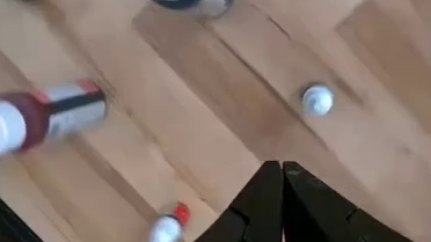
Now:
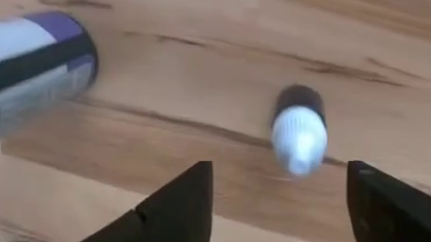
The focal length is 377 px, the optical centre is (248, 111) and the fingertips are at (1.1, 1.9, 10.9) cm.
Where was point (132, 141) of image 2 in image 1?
[213, 62]
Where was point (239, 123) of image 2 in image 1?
[279, 86]
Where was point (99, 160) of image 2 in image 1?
[184, 59]
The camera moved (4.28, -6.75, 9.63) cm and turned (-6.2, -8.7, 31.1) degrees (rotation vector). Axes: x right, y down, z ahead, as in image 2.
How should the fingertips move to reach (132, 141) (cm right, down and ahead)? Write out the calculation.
Same point in image 1: (213, 62)
Lens distortion: small
Without the rotation = (213, 62) rotated by (6.2, 8.7, -31.1) degrees = (236, 33)
Shift in y = 33 - 141 = -108 px
Pixels from centre = 33 - 111 = -78 px
Depth = (focal length * move down - pixels from centre * move ahead) / shift = (377 * (-6.75) - (-78) * 9.63) / (-108) = (-2544.75 - (-751.14)) / (-108) = -1793.61 / (-108) = 16.6 cm
Right of the camera = (x - centre x) * depth / focal length = (132 - 248) * 16.6 / 377 = -5.1 cm
Down from the camera = (y - centre y) * depth / focal length = (141 - 111) * 16.6 / 377 = 1.3 cm
Offset = (right, down, depth) - fingertips = (-5.1, 1.3, 16.6) - (1.1, 1.9, 10.9) = (-6.2, -0.6, 5.7) cm
Is that point where the fingertips would close? no
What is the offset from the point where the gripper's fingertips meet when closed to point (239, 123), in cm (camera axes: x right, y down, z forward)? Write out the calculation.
Same point in image 1: (279, 86)
Lens distortion: small
Without the rotation = (279, 86) rotated by (6.2, 8.7, -31.1) degrees = (307, 17)
Shift in y = 17 - 123 = -106 px
Pixels from centre = 17 - 111 = -94 px
Depth = (focal length * move down - pixels from centre * move ahead) / shift = (377 * (-6.75) - (-94) * 9.63) / (-106) = (-2544.75 - (-905.22)) / (-106) = -1639.53 / (-106) = 15.5 cm
Right of the camera = (x - centre x) * depth / focal length = (239 - 248) * 15.5 / 377 = -0.4 cm
Down from the camera = (y - centre y) * depth / focal length = (123 - 111) * 15.5 / 377 = 0.5 cm
Offset = (right, down, depth) - fingertips = (-0.4, 0.5, 15.5) - (1.1, 1.9, 10.9) = (-1.5, -1.4, 4.6) cm
Is that point where the fingertips would close? no
